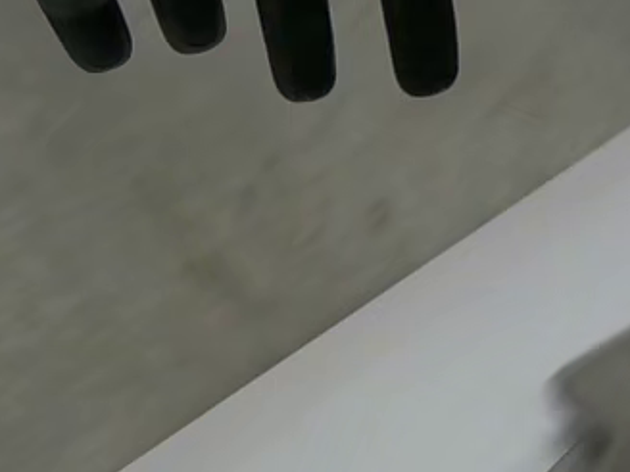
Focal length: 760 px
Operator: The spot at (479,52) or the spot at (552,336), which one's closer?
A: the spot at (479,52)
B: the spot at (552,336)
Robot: B: the spot at (552,336)
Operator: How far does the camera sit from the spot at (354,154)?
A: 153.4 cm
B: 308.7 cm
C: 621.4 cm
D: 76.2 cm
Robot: D: 76.2 cm
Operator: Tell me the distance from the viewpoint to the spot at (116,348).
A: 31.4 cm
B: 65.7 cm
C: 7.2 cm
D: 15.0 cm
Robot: B: 65.7 cm
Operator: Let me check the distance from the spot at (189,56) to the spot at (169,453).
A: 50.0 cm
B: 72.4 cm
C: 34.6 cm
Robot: C: 34.6 cm
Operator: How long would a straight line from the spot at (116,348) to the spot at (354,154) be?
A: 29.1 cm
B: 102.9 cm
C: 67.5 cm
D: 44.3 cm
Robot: A: 29.1 cm
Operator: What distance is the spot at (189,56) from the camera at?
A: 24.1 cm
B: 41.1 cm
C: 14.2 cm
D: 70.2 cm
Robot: D: 70.2 cm
